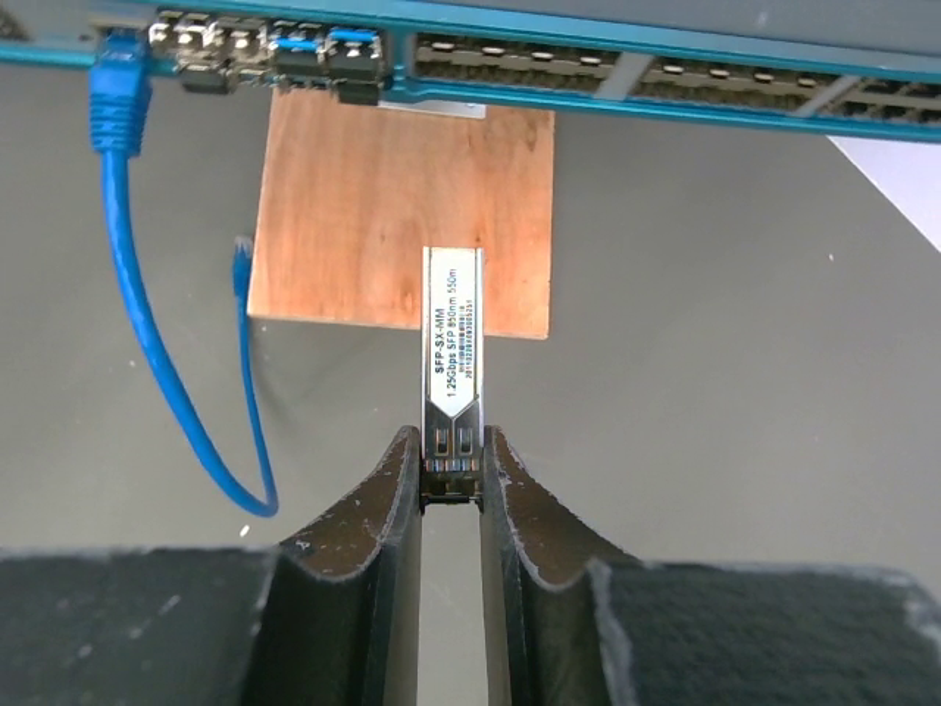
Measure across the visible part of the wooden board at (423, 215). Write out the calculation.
True size ≈ 22.0 cm
Edges: (260, 202), (550, 226)
Size in pixels = √((550 - 260)² + (226 - 202)²) = 291 px
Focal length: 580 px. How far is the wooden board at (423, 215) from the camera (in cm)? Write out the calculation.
Distance from the camera = focal length · true size / size in pixels = 580 · 22.0 / 291 = 43.8 cm
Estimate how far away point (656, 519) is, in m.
0.44
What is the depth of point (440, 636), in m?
0.41
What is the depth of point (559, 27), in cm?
14.6
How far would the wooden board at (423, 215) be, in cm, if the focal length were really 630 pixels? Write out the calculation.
Distance from the camera = focal length · true size / size in pixels = 630 · 22.0 / 291 = 47.6 cm
